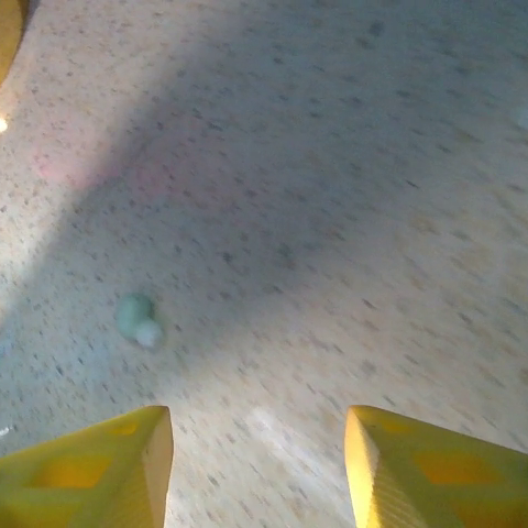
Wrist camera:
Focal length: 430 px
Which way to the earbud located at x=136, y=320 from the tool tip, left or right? For the earbud located at x=136, y=320, it's left.
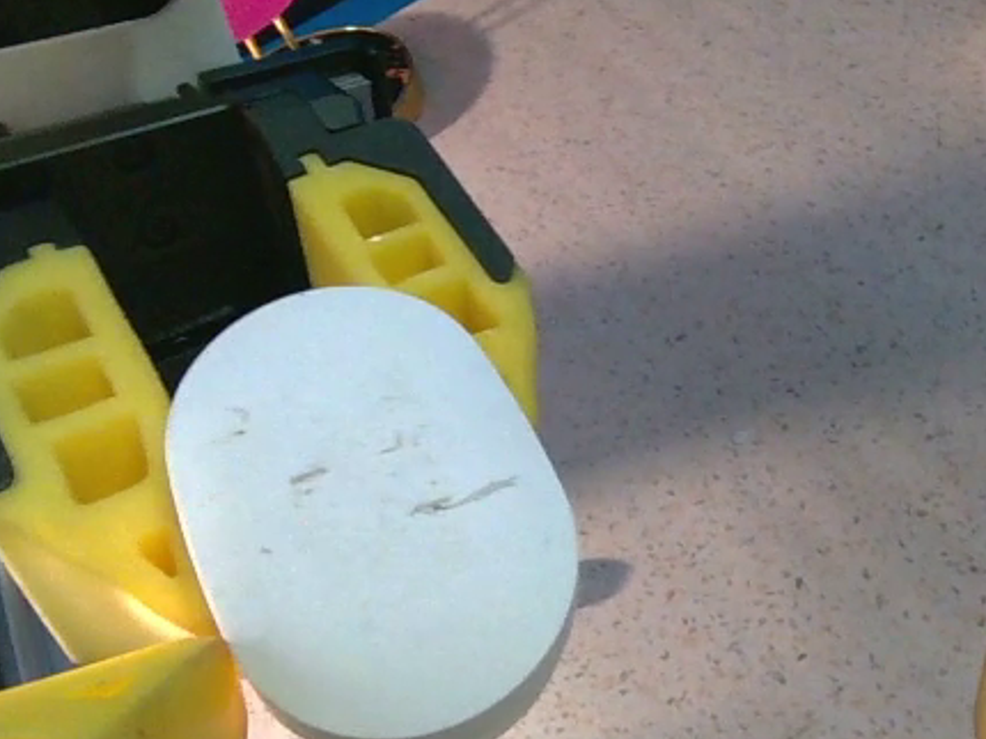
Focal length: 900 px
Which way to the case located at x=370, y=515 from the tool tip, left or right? For the case located at x=370, y=515, it's left.
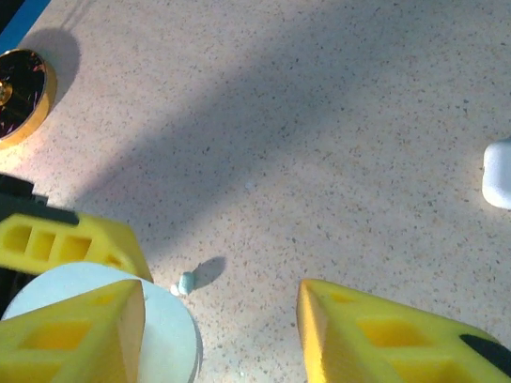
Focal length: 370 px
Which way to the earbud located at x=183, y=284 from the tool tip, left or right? For the earbud located at x=183, y=284, it's left.
